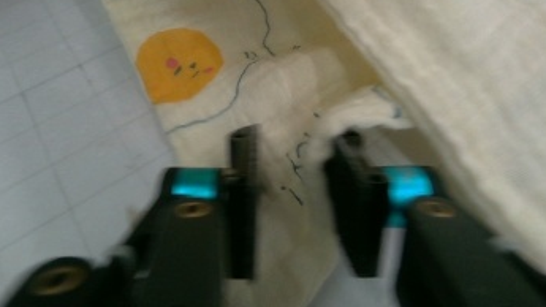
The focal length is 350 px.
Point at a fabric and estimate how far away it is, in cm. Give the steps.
Location: (246, 59)
Endpoints: (172, 144), (371, 67)
Size in the image = √((371 - 172)² + (144 - 67)²) = 213 px
Real size ≈ 7.4 cm
Distance from the camera = focal length × real size / size in the image = 350 × 7.4 / 213 = 12.2 cm
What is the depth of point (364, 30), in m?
0.136
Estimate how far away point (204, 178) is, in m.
0.077
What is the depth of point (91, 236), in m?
0.104
